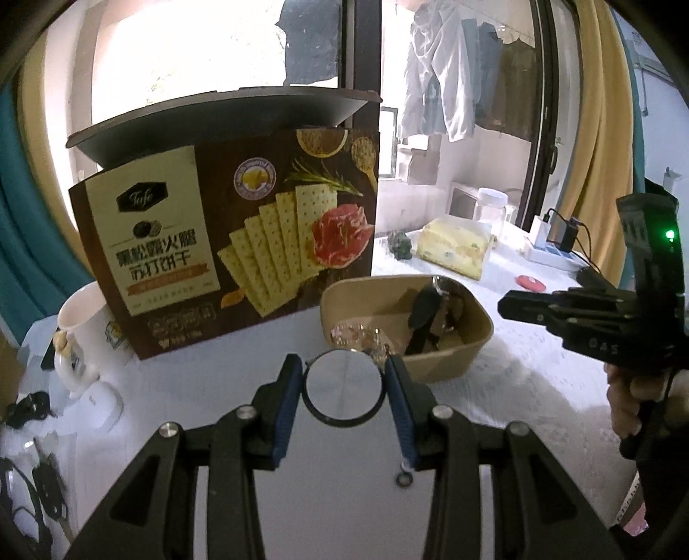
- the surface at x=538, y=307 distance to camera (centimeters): 15.1
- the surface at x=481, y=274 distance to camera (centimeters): 37.5
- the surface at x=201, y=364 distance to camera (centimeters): 24.9
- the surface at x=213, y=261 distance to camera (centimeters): 23.5
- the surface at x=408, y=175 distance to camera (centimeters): 203.8
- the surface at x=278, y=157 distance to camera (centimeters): 21.2
